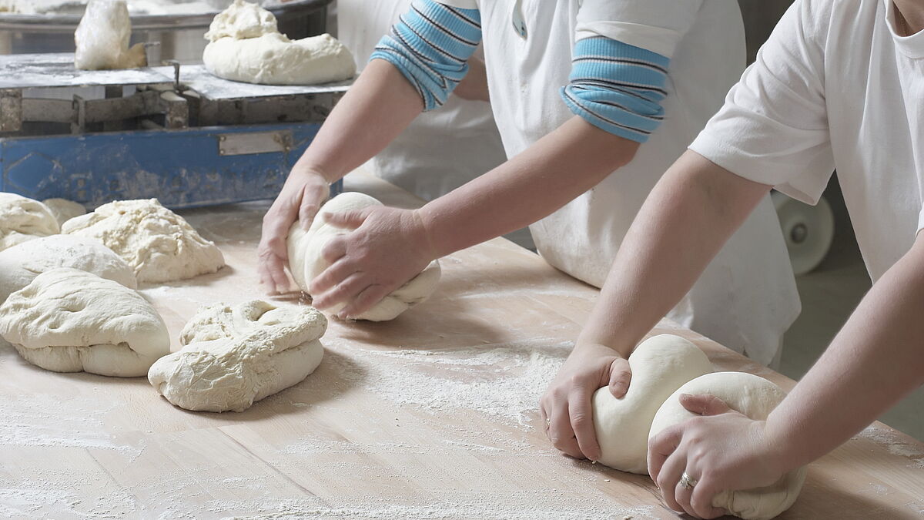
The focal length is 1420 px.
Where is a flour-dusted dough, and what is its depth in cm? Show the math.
Position in the image: (240, 355)
Edge pixels: (153, 385), (325, 326)
Size in pixels = sqrt((325 - 153)^2 + (385 - 326)^2) = 182 px
Actual size ≈ 23.0 cm
Depth = focal length * actual size / size in pixels = 1420 * 23.0 / 182 = 179.5 cm
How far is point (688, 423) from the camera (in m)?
1.576
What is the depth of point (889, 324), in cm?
151.3
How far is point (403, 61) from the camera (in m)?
2.334
